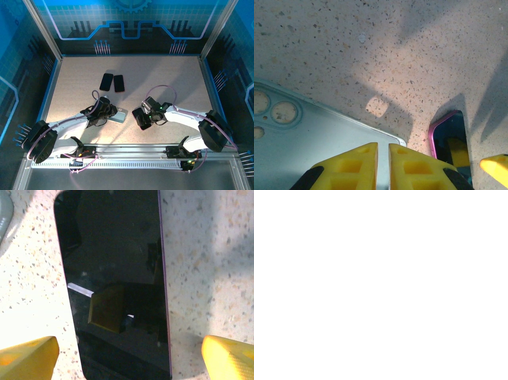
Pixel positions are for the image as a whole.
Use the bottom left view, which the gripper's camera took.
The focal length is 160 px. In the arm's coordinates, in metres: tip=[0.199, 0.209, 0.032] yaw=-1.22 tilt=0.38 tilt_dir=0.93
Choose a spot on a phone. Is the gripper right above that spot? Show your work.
Phone: at (115, 269)
Spot straight below the gripper: (135, 331)
Error right in the picture ≈ -0.013 m
Error up in the picture ≈ 0.044 m
Picture right, in the arm's axes = (cos(yaw), sin(yaw)) = (cos(-1.22), sin(-1.22)) = (0.344, -0.939)
Picture up, in the arm's axes = (-sin(yaw), cos(yaw)) = (0.939, 0.344)
Move = error right * picture right + error up * picture up = -0.013 * (0.344, -0.939) + 0.044 * (0.939, 0.344) = (0.037, 0.027) m
Goal = tip + move = (0.199, 0.209) + (0.037, 0.027) = (0.236, 0.236) m
Length of the move = sqrt(0.037^2 + 0.027^2) = 0.046 m
Lined up (within 0.02 m)? 0.046 >= 0.02, so no
